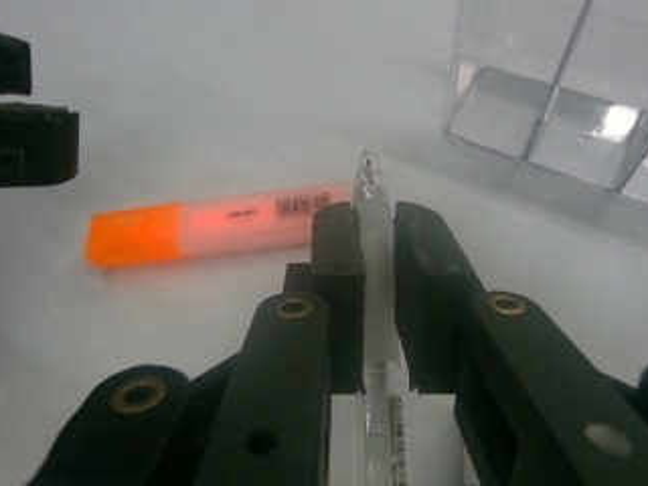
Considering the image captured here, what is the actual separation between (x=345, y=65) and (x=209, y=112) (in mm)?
81

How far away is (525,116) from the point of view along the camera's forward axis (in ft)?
0.599

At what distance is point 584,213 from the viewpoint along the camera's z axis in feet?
0.610

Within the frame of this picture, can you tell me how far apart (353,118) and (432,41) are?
7.6cm

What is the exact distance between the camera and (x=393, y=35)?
0.859 feet

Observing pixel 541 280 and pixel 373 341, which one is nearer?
pixel 373 341

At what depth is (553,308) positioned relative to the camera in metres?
0.166

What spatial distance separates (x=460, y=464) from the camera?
0.470 ft

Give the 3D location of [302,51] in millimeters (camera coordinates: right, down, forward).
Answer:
(-12, -114, 262)

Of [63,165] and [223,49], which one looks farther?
[223,49]

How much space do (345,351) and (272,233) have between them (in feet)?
0.360

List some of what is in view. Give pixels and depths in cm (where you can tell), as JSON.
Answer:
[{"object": "clear plastic organizer", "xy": [610, 112]}, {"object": "slim clear pen", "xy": [373, 183]}, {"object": "orange highlighter", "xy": [219, 227], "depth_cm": 18.5}]

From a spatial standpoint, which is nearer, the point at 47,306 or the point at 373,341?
the point at 373,341

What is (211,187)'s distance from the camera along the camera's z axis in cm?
21.6

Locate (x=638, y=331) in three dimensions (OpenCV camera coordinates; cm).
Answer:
(11.7, 3.3, 15.8)

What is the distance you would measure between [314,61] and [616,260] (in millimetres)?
187

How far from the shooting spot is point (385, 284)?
0.094 m

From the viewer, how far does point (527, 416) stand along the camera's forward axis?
2.09 inches
